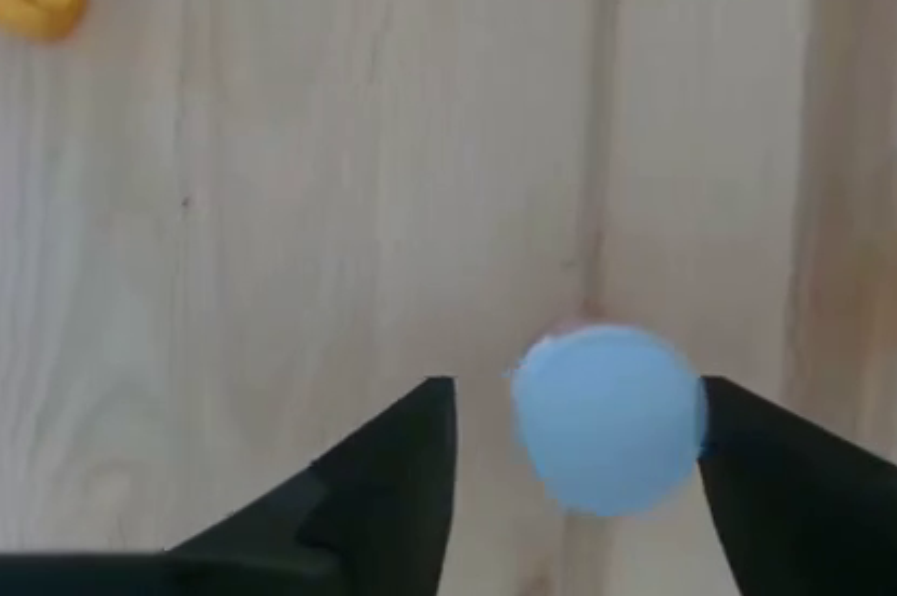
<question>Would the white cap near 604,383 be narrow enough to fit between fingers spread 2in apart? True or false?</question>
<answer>True.</answer>
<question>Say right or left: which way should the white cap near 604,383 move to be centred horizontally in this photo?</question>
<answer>Left.</answer>
